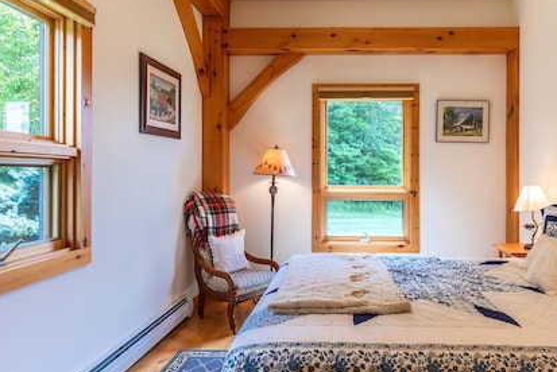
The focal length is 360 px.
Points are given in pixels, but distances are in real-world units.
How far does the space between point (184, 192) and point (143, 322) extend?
1088 millimetres

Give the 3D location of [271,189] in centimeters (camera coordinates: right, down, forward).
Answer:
(-4, 3, 372)

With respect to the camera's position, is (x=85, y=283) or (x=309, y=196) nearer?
(x=85, y=283)

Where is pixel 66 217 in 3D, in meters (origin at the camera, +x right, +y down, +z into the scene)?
(-1.05, 0.16, 2.02)

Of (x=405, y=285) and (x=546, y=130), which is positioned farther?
(x=546, y=130)

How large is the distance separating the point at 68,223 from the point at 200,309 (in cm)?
155

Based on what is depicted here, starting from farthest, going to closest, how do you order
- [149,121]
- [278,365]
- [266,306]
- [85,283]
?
[149,121] > [85,283] > [266,306] > [278,365]

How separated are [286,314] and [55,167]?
1366 mm

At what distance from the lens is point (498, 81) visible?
3394mm

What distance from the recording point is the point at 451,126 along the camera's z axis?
3493 millimetres

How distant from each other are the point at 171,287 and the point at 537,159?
333cm

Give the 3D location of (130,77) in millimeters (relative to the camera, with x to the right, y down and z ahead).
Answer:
(-935, -710, 2476)

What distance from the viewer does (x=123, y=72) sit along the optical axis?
240cm

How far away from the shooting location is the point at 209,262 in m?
3.13

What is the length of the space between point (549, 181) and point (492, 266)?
3.71 ft

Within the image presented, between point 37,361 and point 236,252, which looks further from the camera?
point 236,252

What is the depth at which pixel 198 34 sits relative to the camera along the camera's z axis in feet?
11.1

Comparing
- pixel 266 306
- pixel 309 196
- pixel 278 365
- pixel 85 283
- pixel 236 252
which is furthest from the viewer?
pixel 309 196

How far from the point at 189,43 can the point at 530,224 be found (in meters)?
3.42

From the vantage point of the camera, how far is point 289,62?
3.67 metres

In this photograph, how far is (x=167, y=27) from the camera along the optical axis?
9.63ft

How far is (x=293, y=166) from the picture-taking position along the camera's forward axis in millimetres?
3804

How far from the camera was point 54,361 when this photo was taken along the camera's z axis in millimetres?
1921
